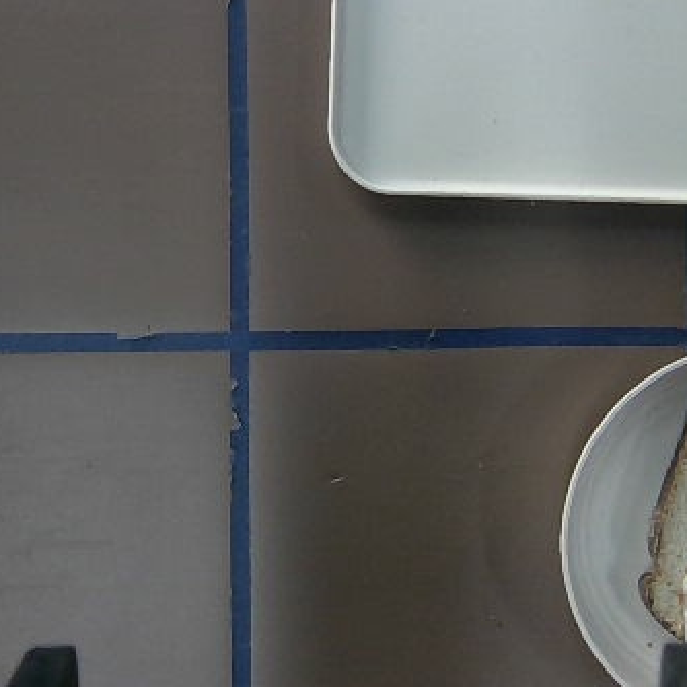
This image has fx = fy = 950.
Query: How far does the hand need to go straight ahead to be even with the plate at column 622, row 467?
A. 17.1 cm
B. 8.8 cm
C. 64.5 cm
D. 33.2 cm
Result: D. 33.2 cm
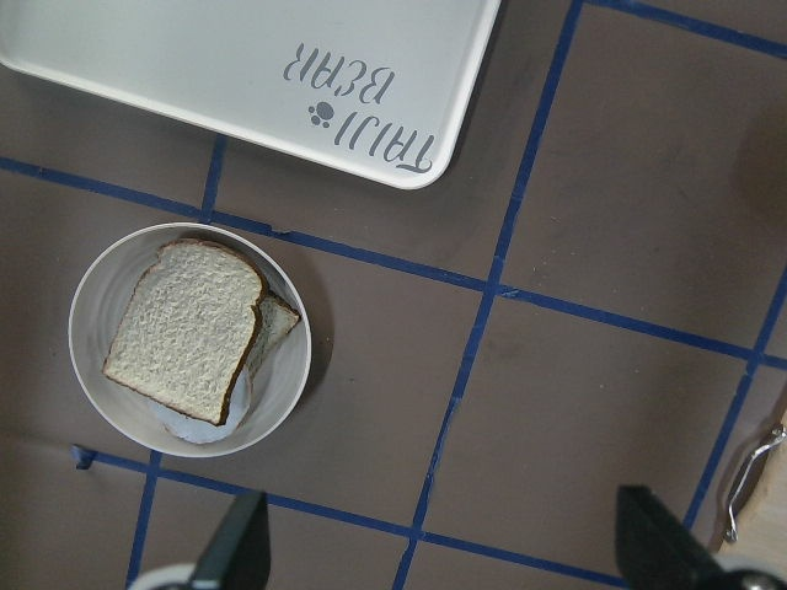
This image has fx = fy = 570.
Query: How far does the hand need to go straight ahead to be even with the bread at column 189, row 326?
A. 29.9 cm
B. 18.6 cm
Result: A. 29.9 cm
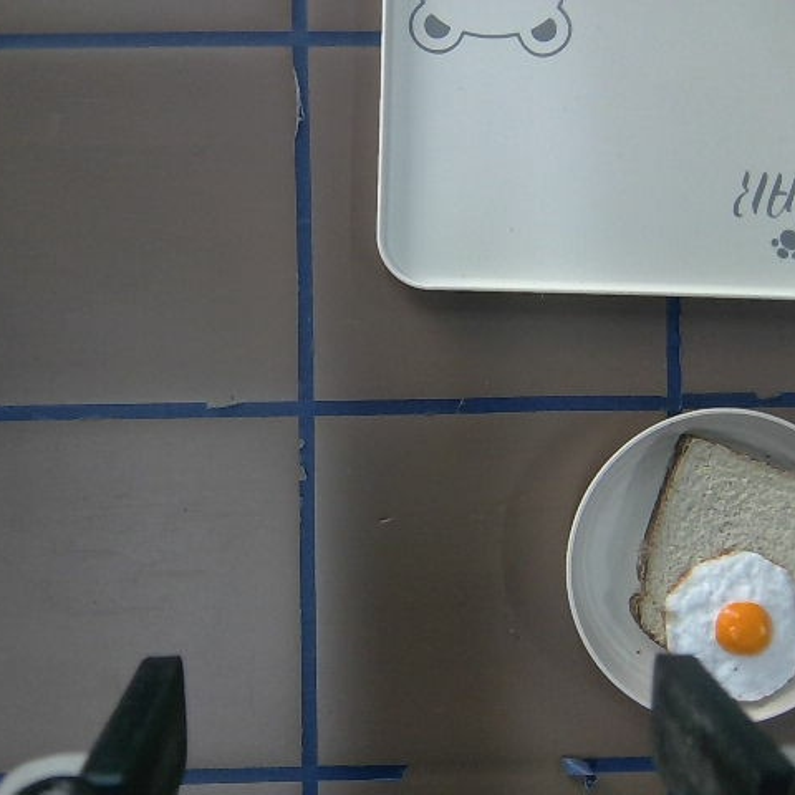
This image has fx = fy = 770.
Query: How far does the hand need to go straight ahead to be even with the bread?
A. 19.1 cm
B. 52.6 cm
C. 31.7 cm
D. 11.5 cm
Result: C. 31.7 cm
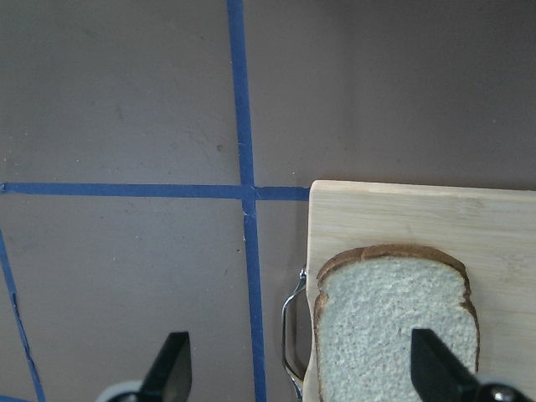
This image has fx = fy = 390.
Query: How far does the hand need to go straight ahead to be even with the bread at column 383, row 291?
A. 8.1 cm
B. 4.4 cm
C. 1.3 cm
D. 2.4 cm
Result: A. 8.1 cm
